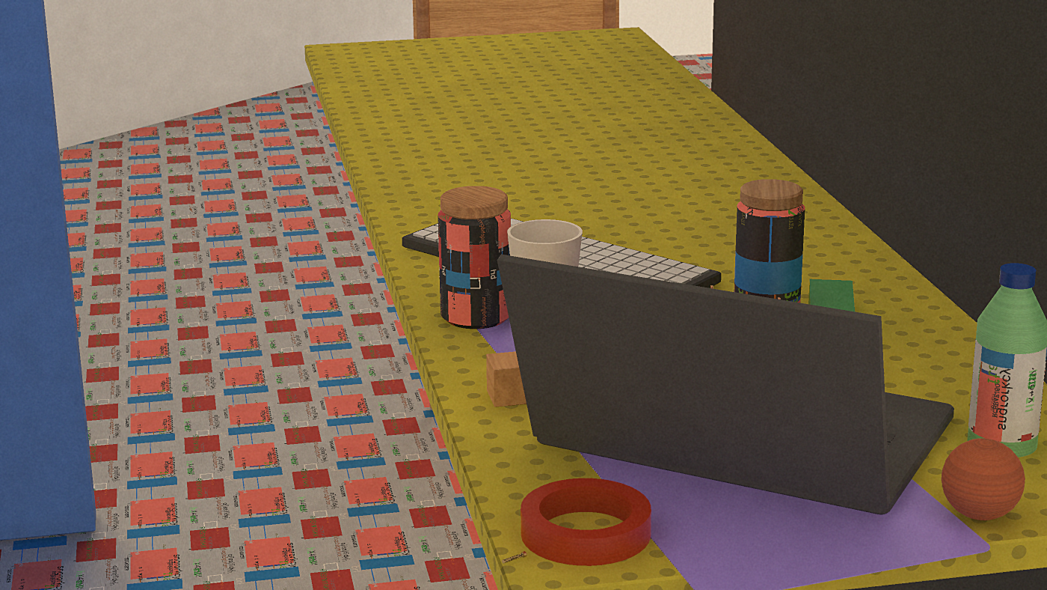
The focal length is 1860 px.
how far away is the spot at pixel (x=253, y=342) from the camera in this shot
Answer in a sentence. The distance from the camera to the spot at pixel (x=253, y=342) is 3.98 m.
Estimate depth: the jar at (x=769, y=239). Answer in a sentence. The depth of the jar at (x=769, y=239) is 1.87 m.
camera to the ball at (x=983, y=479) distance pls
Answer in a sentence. In camera coordinates, the ball at (x=983, y=479) has a depth of 1.49 m.
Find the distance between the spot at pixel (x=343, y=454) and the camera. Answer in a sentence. Looking through the camera, the spot at pixel (x=343, y=454) is about 3.47 m away.
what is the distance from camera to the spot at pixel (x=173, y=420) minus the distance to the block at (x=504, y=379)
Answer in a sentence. Behind the block at (x=504, y=379), at a greater camera distance, sits the spot at pixel (x=173, y=420), by 1.88 m.
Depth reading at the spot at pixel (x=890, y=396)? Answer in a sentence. From where the picture was taken, the spot at pixel (x=890, y=396) is about 1.73 m away.
